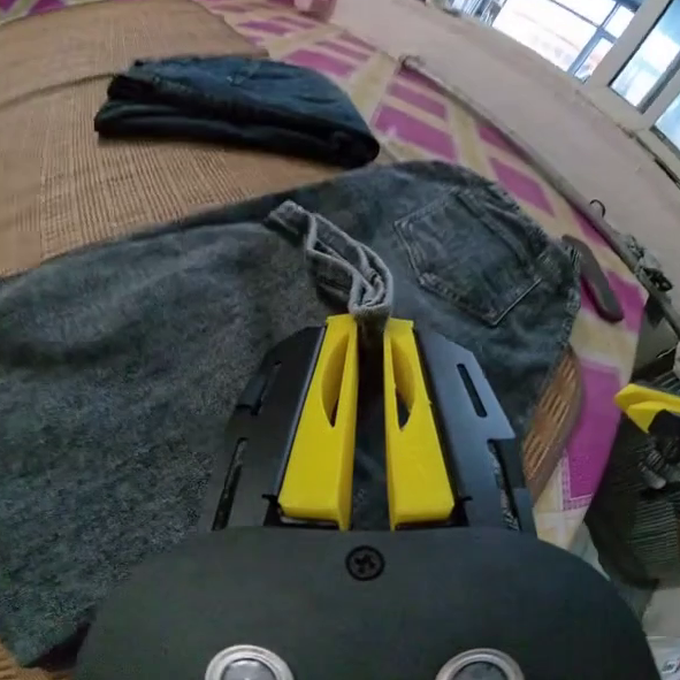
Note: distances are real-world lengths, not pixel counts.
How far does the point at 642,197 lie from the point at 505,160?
17.90 inches

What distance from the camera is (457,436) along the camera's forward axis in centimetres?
7.6

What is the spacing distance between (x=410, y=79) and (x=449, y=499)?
1.113 m

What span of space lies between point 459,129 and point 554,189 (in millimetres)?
314

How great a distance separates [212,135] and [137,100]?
0.377 feet

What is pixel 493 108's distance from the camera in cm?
79.0

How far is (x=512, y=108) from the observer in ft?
2.468

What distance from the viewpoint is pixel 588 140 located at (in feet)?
2.123

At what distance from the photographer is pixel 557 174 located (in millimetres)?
702

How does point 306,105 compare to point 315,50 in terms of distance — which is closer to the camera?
point 306,105

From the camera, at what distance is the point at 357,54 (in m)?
0.790

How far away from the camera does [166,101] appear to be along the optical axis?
290 millimetres

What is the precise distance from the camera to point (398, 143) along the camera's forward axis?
0.501 meters

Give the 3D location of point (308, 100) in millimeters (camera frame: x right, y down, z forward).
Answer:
(-50, -314, 360)

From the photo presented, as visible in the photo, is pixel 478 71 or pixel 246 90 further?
pixel 478 71

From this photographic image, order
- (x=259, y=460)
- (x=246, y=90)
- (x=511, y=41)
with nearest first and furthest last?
(x=259, y=460)
(x=246, y=90)
(x=511, y=41)

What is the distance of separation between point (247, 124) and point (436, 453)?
398mm

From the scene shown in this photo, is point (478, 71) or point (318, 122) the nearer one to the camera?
point (318, 122)

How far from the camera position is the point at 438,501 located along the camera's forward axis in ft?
0.209

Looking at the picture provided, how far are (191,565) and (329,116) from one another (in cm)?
44.0

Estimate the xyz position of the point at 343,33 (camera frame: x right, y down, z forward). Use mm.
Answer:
(-26, -1203, 935)

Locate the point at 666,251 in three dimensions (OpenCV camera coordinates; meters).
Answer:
(0.933, -0.239, 0.603)

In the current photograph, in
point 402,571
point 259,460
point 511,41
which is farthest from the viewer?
point 511,41
